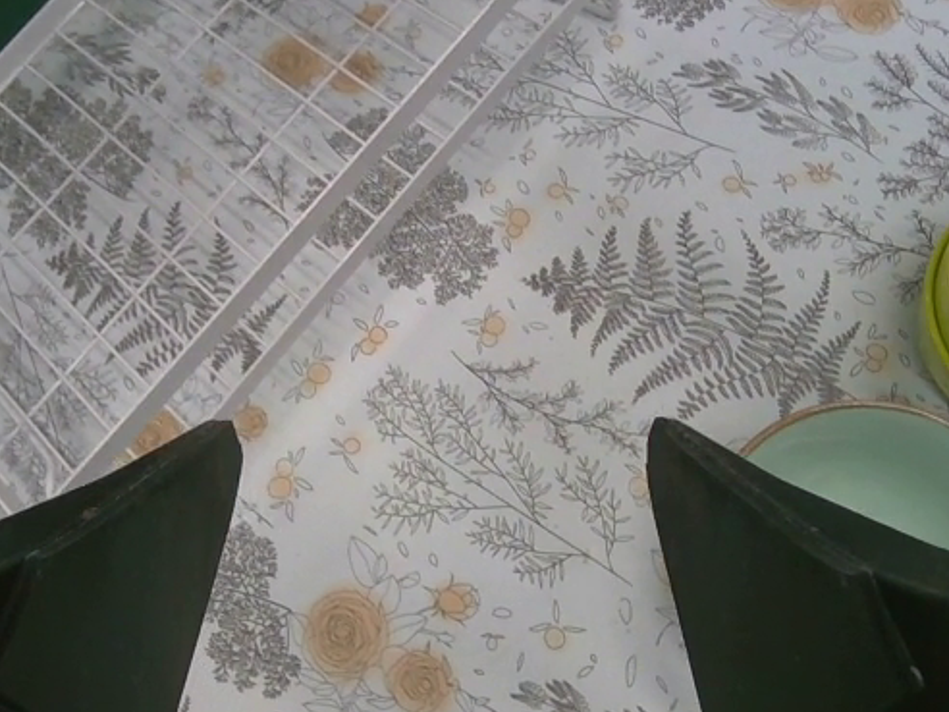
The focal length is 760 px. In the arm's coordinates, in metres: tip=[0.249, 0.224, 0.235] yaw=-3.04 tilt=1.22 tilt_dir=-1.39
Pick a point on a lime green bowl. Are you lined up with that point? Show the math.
Lime green bowl: at (946, 375)
Where the gripper would land if lowered straight down: (542, 536)
Error right in the picture ≈ 0.167 m
Error up in the picture ≈ 0.056 m
Picture right, in the arm's axes = (cos(yaw), sin(yaw)) = (cos(-3.04), sin(-3.04)) = (-0.995, -0.101)
Picture up, in the arm's axes = (-sin(yaw), cos(yaw)) = (0.101, -0.995)
Move = error right × picture right + error up × picture up = 0.167 × (-0.995, -0.101) + 0.056 × (0.101, -0.995) = (-0.161, -0.073) m
Goal = tip + move = (0.249, 0.224) + (-0.161, -0.073) = (0.088, 0.151) m
Distance to move = √((-0.161)² + (-0.073)²) = 0.177 m
Lined up (within 0.02 m)? 0.177 ≥ 0.02, so no
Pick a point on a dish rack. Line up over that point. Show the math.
Dish rack: at (174, 168)
Where the gripper would land if lowered straight down: (542, 536)
Error right in the picture ≈ -0.210 m
Error up in the picture ≈ 0.214 m
Picture right, in the arm's axes = (cos(yaw), sin(yaw)) = (cos(-3.04), sin(-3.04)) = (-0.995, -0.101)
Picture up, in the arm's axes = (-sin(yaw), cos(yaw)) = (0.101, -0.995)
Move = error right × picture right + error up × picture up = -0.210 × (-0.995, -0.101) + 0.214 × (0.101, -0.995) = (0.231, -0.192) m
Goal = tip + move = (0.249, 0.224) + (0.231, -0.192) = (0.480, 0.032) m
Distance to move = √(0.231² + (-0.192)²) = 0.300 m
Lined up already (within 0.02 m)? 0.300 ≥ 0.02, so no
